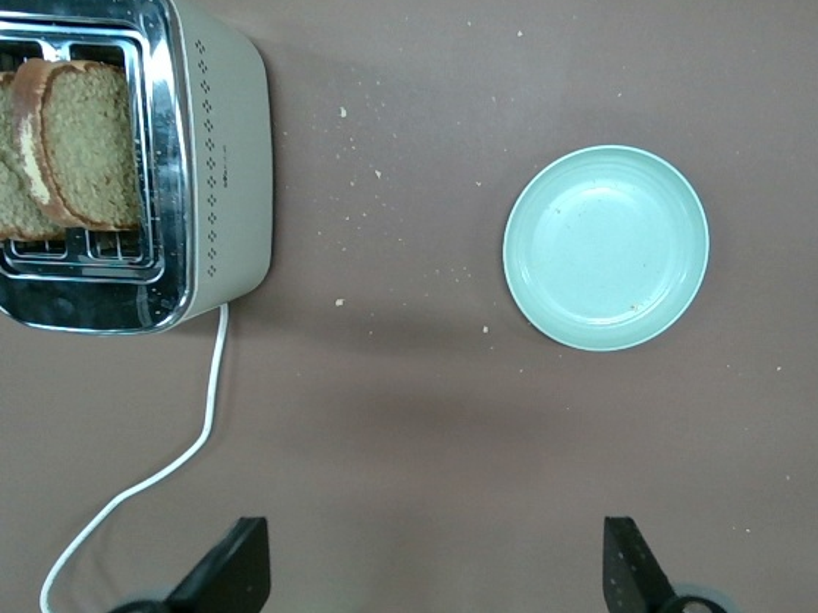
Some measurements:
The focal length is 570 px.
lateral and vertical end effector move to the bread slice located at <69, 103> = left by 238 millimeters, up by 175 millimeters
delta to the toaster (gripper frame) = left by 187 millimeters, up by 82 millimeters, forward by 245 millimeters
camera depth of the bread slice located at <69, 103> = 345 millimeters
